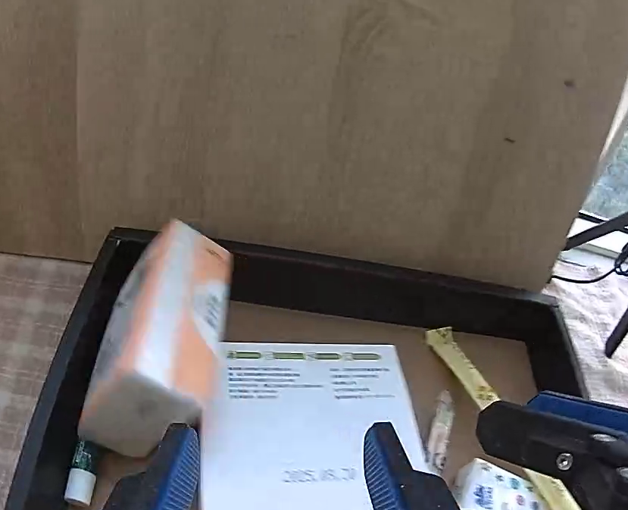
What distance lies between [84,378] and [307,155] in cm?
19.8

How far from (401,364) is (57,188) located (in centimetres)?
28.4

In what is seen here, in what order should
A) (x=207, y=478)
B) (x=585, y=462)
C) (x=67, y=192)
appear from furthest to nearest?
(x=67, y=192) > (x=207, y=478) > (x=585, y=462)

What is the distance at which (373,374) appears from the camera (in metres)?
0.269

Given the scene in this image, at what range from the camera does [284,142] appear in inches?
11.74

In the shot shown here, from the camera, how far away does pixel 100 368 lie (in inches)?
8.66

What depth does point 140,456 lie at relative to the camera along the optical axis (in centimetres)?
23.2

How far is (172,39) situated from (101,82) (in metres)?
0.056

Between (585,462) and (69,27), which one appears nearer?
(585,462)

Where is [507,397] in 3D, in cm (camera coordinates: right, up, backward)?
(15.0, -10.4, -32.2)

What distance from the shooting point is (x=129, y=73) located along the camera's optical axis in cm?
26.8

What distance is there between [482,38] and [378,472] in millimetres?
269

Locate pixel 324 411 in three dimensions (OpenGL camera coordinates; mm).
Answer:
(6, -85, -244)

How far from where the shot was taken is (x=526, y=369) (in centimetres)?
34.6

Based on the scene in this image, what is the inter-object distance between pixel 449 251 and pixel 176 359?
8.80 inches

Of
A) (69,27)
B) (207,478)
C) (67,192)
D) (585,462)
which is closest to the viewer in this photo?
(585,462)

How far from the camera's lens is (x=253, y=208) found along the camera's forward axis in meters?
0.321

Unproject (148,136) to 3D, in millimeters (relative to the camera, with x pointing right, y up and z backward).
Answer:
(-109, 82, -290)

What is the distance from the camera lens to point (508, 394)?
324mm

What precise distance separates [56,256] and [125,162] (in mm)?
106

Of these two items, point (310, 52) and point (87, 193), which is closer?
point (310, 52)

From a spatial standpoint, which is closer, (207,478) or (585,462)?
(585,462)

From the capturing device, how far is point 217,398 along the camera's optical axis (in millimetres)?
237
